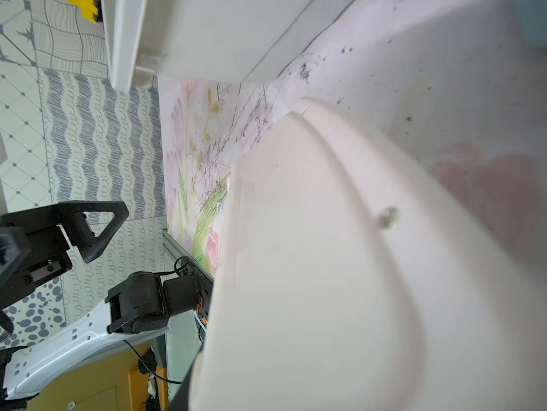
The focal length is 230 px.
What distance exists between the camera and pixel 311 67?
0.198 m

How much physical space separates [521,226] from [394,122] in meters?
0.078

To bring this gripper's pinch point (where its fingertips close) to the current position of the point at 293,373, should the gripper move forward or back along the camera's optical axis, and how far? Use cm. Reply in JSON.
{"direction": "back", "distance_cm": 2.8}

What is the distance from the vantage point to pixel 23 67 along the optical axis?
45.1 cm

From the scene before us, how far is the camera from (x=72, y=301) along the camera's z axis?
56.9 cm

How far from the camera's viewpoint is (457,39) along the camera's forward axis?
0.419 ft

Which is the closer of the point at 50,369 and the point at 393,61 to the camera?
the point at 393,61

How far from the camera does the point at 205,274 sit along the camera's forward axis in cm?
44.0

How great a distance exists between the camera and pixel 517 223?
0.393 feet

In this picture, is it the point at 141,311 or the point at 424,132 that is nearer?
the point at 424,132

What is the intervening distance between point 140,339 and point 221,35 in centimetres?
45.7

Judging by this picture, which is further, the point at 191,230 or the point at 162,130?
the point at 162,130

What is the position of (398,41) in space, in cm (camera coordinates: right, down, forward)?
(7.6, -9.4, 14.8)

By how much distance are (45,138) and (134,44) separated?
601 millimetres

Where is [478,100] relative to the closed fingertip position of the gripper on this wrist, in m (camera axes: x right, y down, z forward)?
(0.111, -0.098, 0.029)

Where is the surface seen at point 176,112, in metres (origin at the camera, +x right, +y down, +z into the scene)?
(-0.219, -0.194, 0.493)

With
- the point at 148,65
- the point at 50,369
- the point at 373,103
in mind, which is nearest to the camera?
the point at 148,65

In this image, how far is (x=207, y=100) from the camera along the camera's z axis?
363 millimetres

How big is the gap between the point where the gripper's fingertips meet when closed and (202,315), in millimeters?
400

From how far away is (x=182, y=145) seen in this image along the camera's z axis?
483mm

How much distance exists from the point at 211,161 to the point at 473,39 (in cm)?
32.4

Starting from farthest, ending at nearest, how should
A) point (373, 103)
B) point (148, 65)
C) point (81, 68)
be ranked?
point (81, 68) → point (373, 103) → point (148, 65)

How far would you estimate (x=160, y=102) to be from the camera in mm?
585

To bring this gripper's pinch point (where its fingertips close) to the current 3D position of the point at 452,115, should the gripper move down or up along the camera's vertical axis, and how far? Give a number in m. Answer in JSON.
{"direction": "up", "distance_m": 0.094}

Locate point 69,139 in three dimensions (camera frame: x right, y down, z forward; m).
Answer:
(-0.506, -0.153, 0.519)

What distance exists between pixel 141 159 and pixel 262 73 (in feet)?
1.847

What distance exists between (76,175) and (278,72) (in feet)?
1.970
